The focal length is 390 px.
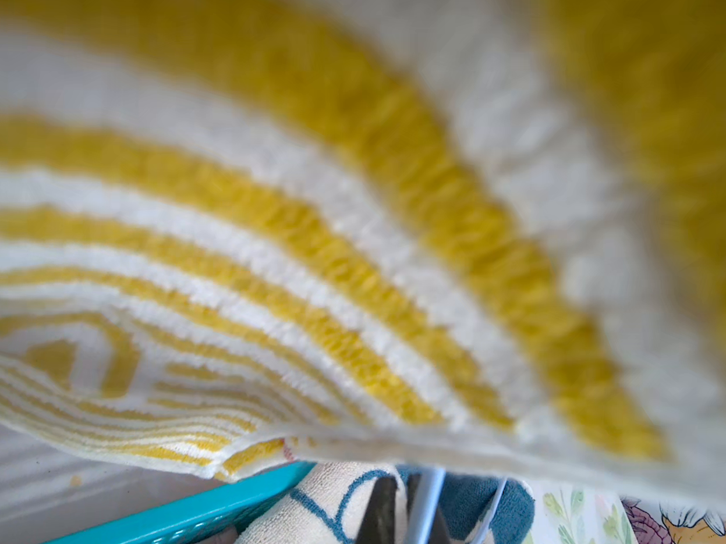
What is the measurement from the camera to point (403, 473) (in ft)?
0.862

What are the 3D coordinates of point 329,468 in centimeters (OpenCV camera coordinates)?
(-2.0, 11.8, 25.2)

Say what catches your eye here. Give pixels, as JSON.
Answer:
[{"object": "yellow striped towel", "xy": [343, 213]}]

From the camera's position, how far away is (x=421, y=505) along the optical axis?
78 millimetres

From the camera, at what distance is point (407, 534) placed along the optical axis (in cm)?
7.2

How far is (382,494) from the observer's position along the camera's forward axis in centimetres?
8.3

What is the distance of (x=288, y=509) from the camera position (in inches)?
9.39

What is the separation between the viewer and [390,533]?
73mm

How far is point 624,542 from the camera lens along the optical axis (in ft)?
1.834

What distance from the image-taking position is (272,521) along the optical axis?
235 millimetres
